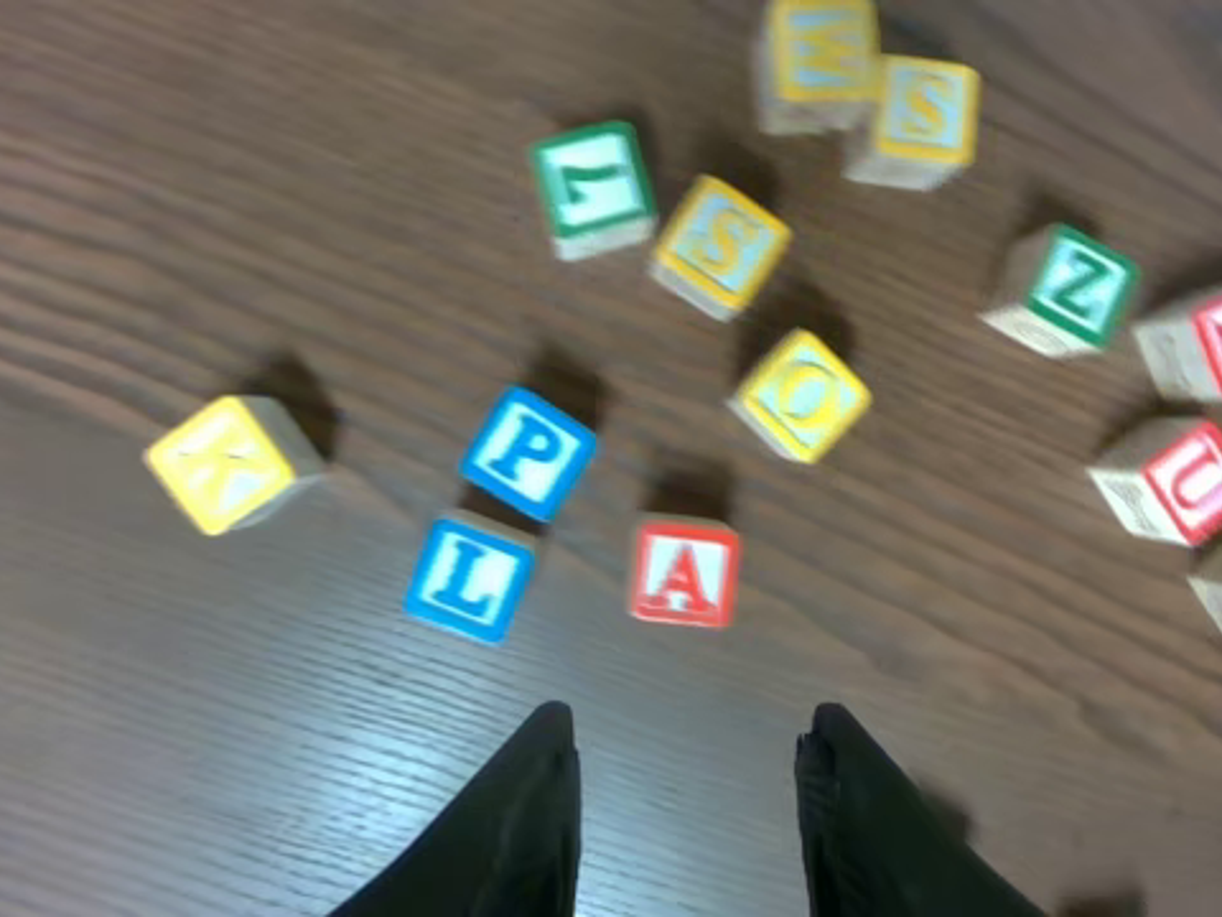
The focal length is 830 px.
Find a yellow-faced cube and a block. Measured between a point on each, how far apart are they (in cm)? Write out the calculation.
Yellow-faced cube: at (798, 403), depth ≈ 24.9 cm
Block: at (232, 459), depth ≈ 23.4 cm
Difference across the image ≈ 16.3 cm
Depth difference = 24.9 - 23.4 = 1.5 cm
Straight-line distance = √(difference across the image² + depth difference²) = √(16.3² + 1.5²) = 16.4 cm
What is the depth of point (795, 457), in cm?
25.4
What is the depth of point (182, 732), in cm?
26.5
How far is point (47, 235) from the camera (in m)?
0.26
